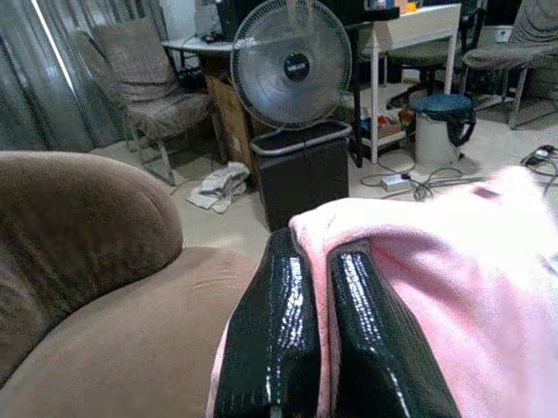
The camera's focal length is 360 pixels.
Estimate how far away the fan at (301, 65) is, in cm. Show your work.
True span ≈ 44.7 cm
Edges: (231, 65), (350, 65)
Span in the image = 350 − 231 = 119 px
Depth = focal length × true span ÷ span in the image = 360 × 44.7 ÷ 119 = 135.2 cm
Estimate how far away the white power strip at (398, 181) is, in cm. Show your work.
True span ≈ 12.2 cm
Edges: (382, 185), (408, 180)
Span in the image = √((408 − 382)² + (185 − 180)²) = 26 px
Depth = focal length × true span ÷ span in the image = 360 × 12.2 ÷ 26 = 168.9 cm
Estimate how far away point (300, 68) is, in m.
1.264
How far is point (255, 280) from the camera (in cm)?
7.2
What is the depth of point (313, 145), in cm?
138.0
